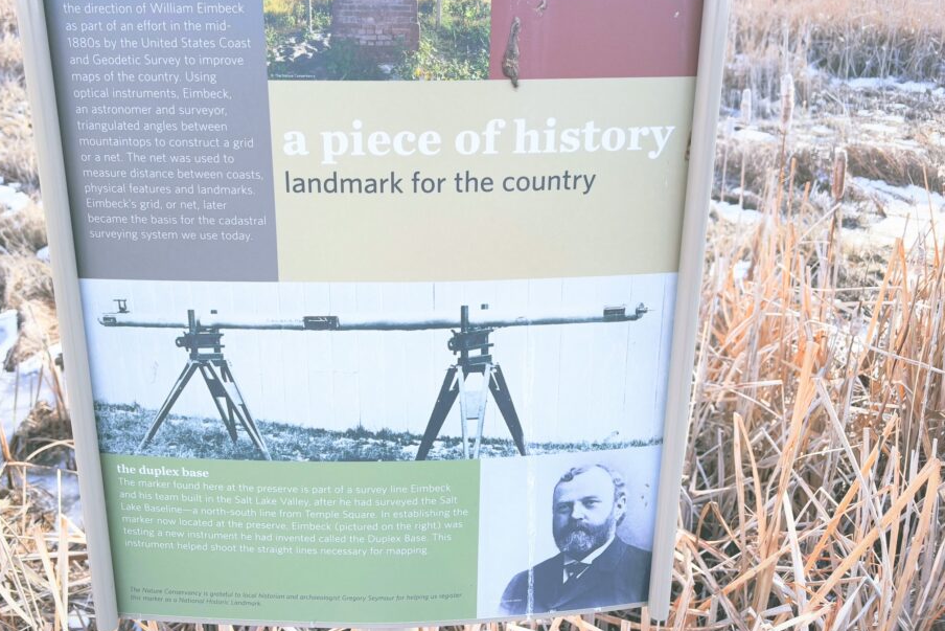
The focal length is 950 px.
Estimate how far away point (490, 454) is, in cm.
101.4
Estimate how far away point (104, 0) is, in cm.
89.7
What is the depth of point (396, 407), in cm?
99.6
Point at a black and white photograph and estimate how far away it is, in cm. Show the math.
Position in the image: (377, 368)
Opposite edges: (95, 368), (665, 364)
Size in the image = sqrt((665 - 95)**2 + (368 - 364)**2) = 570 px
Actual size ~ 59.0 cm
Distance from the camera = focal length * actual size / size in the image = 950 * 59.0 / 570 = 98.3 cm
